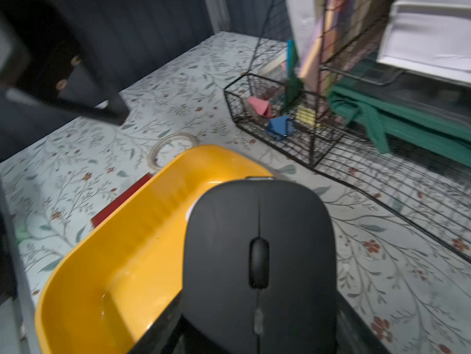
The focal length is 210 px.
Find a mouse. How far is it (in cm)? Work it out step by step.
Position in the image: (259, 301)
Opposite edges: (182, 274), (336, 273)
Apparent span = sqrt((336 - 182)^2 + (274 - 273)^2) = 154 px
True span: about 5.0 cm
Depth = focal length * true span / apparent span = 210 * 5.0 / 154 = 6.8 cm
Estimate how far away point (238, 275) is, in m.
0.067
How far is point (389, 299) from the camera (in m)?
0.207
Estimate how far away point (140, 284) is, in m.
0.255
